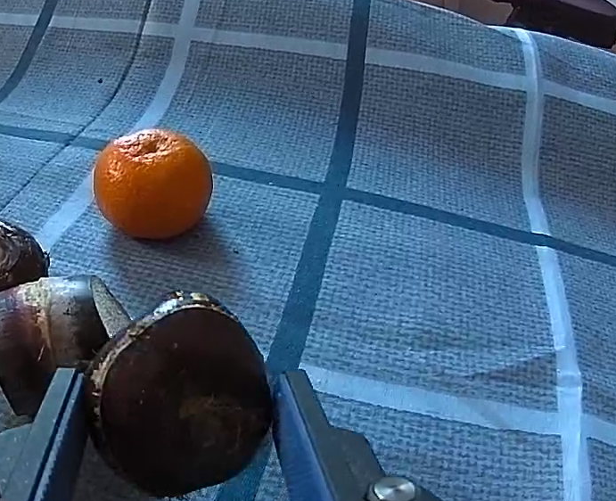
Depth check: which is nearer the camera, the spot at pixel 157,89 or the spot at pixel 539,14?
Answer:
the spot at pixel 157,89
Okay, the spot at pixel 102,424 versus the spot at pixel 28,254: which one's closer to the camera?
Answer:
the spot at pixel 102,424
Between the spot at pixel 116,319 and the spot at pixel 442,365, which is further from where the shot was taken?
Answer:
the spot at pixel 442,365
